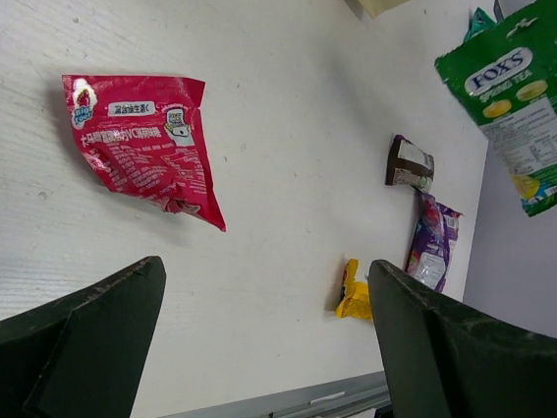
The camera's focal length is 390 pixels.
Prompt: the depth at the brown bar at pixel <410, 164>? Measure in centimeters. Reply in plain English.
Response: Around 47.9 cm.

Prompt: the depth at the purple pouch at pixel <430, 246>? Measure in centimeters. Reply in plain English.
Response: Around 52.7 cm.

Prompt: the depth at the small red packet at pixel <143, 141>? Measure in centimeters. Reply in plain English.
Response: Around 22.8 cm.

Prompt: the depth at the yellow bar at pixel <356, 293>? Measure in centimeters. Reply in plain English.
Response: Around 40.4 cm.

Prompt: the depth at pixel <248, 254>? Measure in centimeters. Reply in plain English.
Response: Around 31.2 cm.

Prompt: the depth at pixel <510, 286>? Measure in centimeters. Reply in plain English.
Response: Around 76.6 cm.

Prompt: please estimate depth for pixel <378, 242>
Measure in centimeters. Reply in plain English.
Response: Looks like 47.7 cm.

